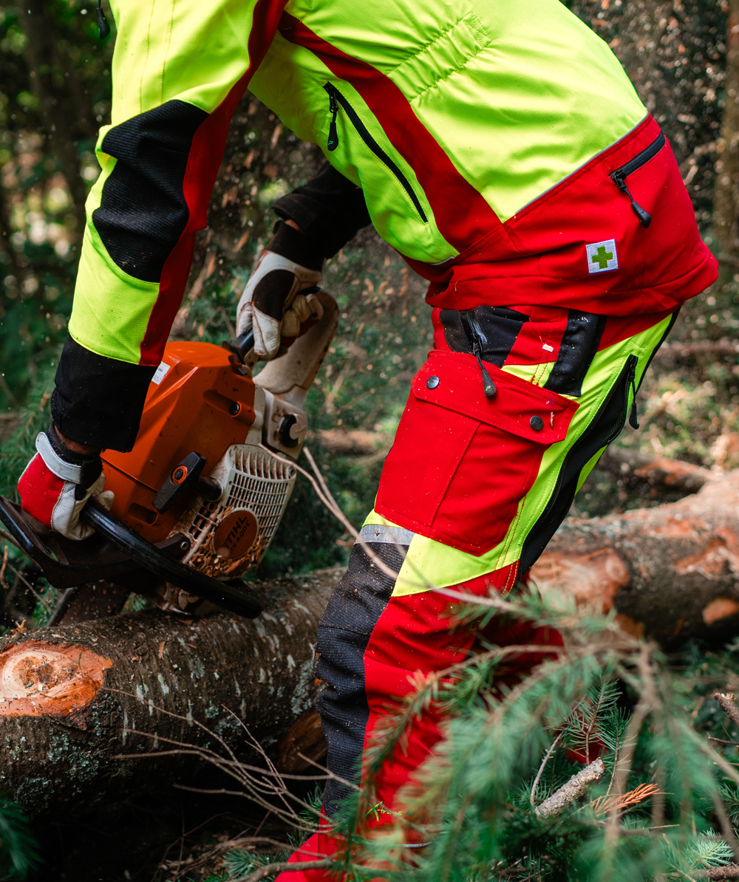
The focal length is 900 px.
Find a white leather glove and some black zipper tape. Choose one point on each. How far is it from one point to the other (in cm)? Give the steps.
White leather glove: pixel (62, 487), depth ≈ 92.4 cm
Black zipper tape: pixel (368, 141), depth ≈ 90.7 cm
Gap across the image ≈ 47.0 cm
Depth gap = 92.4 − 90.7 = 1.7 cm
Total distance = √(gap across the image² + depth gap²) = √(47.0² + 1.7²) = 47.0 cm
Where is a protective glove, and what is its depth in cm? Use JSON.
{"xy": [278, 296], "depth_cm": 113.5}
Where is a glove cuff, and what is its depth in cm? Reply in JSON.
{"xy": [68, 459], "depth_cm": 90.6}
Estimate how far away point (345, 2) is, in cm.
85.0
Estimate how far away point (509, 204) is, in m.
0.881
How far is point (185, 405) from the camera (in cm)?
103.4
